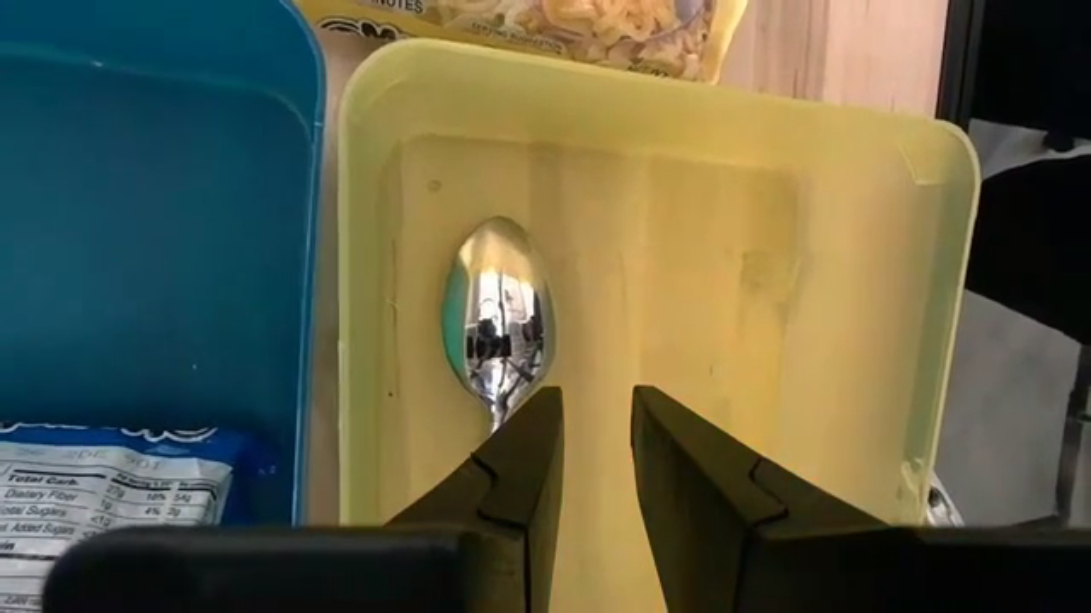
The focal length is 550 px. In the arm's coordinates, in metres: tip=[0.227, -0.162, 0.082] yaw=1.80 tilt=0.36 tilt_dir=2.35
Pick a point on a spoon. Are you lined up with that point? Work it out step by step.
Spoon: at (496, 332)
Spot straight below the gripper: (512, 336)
Gap right in the image ≈ -0.005 m
Gap up in the image ≈ 0.002 m
Image right, in the arm's axes = (cos(yaw), sin(yaw)) = (cos(1.80), sin(1.80)) = (-0.227, 0.974)
Image up, in the arm's axes = (-sin(yaw), cos(yaw)) = (-0.974, -0.227)
Move = gap right × image right + gap up × image up = -0.005 × (-0.227, 0.974) + 0.002 × (-0.974, -0.227) = (-0.001, -0.005) m
New position = tip + move = (0.227, -0.162) + (-0.001, -0.005) = (0.226, -0.167) m
Length of the move = √((-0.001)² + (-0.005)²) = 0.005 m
Lined up (within 0.02 m)? 0.005 < 0.02, so yes
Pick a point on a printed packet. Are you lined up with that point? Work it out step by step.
Printed packet: at (103, 486)
Spot straight below the gripper: (512, 336)
Gap right in the image ≈ -0.112 m
Gap up in the image ≈ -0.032 m
Image right, in the arm's axes = (cos(yaw), sin(yaw)) = (cos(1.80), sin(1.80)) = (-0.227, 0.974)
Image up, in the arm's axes = (-sin(yaw), cos(yaw)) = (-0.974, -0.227)
Move = gap right × image right + gap up × image up = -0.112 × (-0.227, 0.974) + (-0.032) × (-0.974, -0.227) = (0.057, -0.102) m
New position = tip + move = (0.227, -0.162) + (0.057, -0.102) = (0.284, -0.264) m
Length of the move = √(0.057² + (-0.102)²) = 0.117 m
Lined up (within 0.02 m)? 0.117 ≥ 0.02, so no
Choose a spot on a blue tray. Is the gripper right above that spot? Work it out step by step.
Blue tray: at (154, 222)
Spot straight below the gripper: (512, 336)
Gap right in the image ≈ -0.103 m
Gap up in the image ≈ 0.037 m
Image right, in the arm's axes = (cos(yaw), sin(yaw)) = (cos(1.80), sin(1.80)) = (-0.227, 0.974)
Image up, in the arm's axes = (-sin(yaw), cos(yaw)) = (-0.974, -0.227)
Move = gap right × image right + gap up × image up = -0.103 × (-0.227, 0.974) + 0.037 × (-0.974, -0.227) = (-0.013, -0.109) m
New position = tip + move = (0.227, -0.162) + (-0.013, -0.109) = (0.214, -0.271) m
Length of the move = √((-0.013)² + (-0.109)²) = 0.110 m
Lined up (within 0.02 m)? 0.110 ≥ 0.02, so no
